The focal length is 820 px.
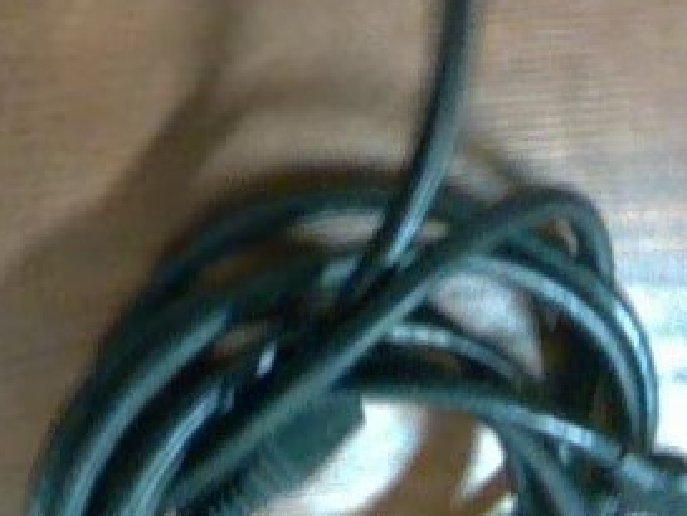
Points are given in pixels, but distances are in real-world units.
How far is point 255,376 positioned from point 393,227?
0.115 feet

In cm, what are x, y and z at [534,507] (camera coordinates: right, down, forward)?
(3.8, 5.1, 17.6)

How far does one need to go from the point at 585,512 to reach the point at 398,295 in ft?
0.22

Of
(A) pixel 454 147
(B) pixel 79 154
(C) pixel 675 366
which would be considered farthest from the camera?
(C) pixel 675 366

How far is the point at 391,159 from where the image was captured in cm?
15.7

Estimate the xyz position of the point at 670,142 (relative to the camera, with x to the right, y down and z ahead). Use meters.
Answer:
(0.063, -0.023, 0.176)

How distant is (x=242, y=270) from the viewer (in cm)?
15.0

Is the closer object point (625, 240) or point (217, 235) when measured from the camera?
point (217, 235)

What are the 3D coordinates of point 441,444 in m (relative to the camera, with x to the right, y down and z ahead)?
(0.019, 0.038, 0.174)

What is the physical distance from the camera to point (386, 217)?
14.7 cm

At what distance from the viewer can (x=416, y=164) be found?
15.0cm

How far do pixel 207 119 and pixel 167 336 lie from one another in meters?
0.04

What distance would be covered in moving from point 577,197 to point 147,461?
94mm

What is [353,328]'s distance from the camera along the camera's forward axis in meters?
0.14

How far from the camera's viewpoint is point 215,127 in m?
0.14

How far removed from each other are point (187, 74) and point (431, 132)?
0.04 metres

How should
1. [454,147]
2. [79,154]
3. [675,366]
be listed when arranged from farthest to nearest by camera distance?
[675,366]
[454,147]
[79,154]

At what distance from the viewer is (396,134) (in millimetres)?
156

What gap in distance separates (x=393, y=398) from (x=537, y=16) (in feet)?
0.25

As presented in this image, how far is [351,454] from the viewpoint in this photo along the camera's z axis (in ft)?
0.55

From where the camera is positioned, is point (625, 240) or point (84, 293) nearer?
point (84, 293)

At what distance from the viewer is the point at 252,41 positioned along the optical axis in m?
0.14

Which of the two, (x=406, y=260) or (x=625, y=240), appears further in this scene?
(x=625, y=240)
